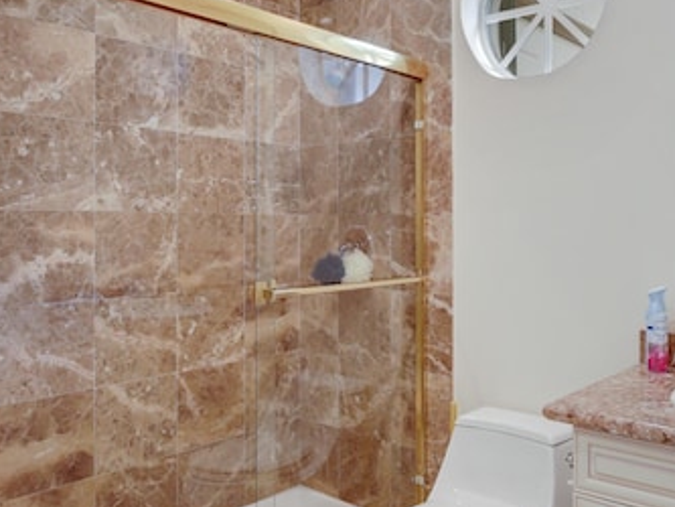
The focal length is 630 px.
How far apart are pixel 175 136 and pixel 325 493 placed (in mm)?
1486

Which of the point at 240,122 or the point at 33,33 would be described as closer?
the point at 33,33

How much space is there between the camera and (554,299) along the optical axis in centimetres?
204

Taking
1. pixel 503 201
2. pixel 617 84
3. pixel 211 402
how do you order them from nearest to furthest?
pixel 617 84
pixel 503 201
pixel 211 402

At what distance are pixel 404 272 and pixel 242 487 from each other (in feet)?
3.31

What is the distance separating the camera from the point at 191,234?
258cm

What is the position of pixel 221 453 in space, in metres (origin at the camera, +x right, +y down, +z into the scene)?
(-0.42, 0.77, 2.53)

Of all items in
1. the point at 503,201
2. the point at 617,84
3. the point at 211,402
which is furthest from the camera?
the point at 211,402

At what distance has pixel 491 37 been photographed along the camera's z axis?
2.38 meters

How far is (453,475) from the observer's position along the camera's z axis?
2.06 metres

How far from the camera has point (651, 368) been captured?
1.67 m

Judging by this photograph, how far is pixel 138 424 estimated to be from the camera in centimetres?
250

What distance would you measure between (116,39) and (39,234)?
69cm

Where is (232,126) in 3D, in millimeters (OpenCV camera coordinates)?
(-388, -492, 2570)

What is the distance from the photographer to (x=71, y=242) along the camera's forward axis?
2364 millimetres

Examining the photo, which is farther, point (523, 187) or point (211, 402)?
point (211, 402)

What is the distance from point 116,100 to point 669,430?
2.07 meters

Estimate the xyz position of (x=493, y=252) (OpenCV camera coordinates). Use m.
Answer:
(0.57, 0.00, 2.23)

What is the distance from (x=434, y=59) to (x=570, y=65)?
61 centimetres

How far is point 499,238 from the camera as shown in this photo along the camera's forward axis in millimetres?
2206

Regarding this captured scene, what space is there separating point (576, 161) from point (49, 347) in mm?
1867

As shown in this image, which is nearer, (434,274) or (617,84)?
(617,84)

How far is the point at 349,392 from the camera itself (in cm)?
255
